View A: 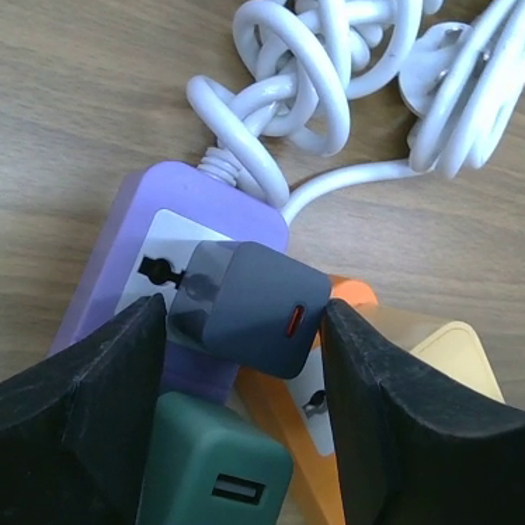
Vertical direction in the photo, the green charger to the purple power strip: up.
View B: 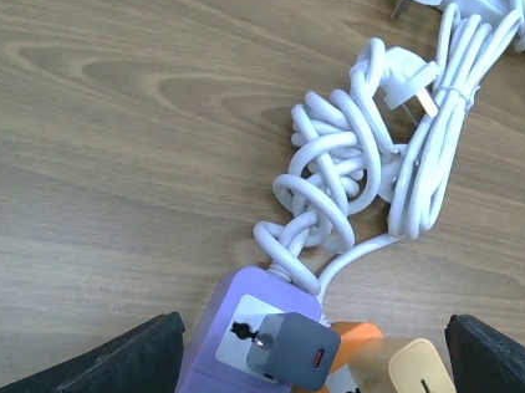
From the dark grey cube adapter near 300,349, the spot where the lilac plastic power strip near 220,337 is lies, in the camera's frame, 0.035 metres to the left, 0.003 metres up and 0.008 metres forward.
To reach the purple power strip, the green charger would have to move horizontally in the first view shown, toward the left.
